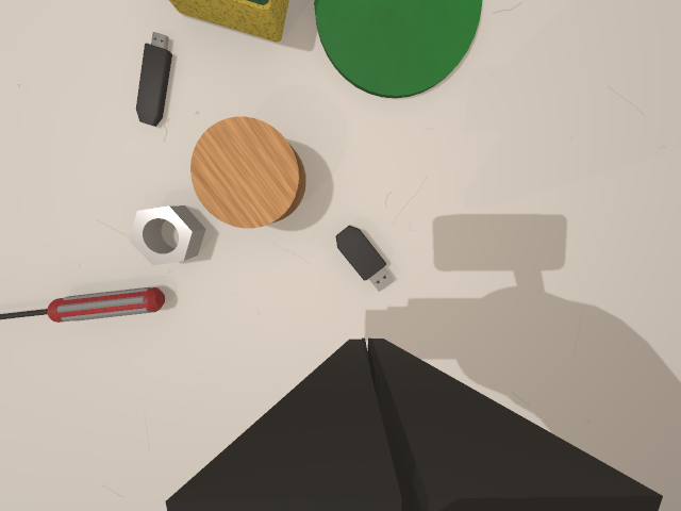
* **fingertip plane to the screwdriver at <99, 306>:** 2.5 in
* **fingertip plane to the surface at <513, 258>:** 3.2 in
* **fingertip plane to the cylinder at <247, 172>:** 1.9 in
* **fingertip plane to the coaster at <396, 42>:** 3.2 in
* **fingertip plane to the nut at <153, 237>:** 2.8 in
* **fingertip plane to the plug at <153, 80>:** 3.1 in
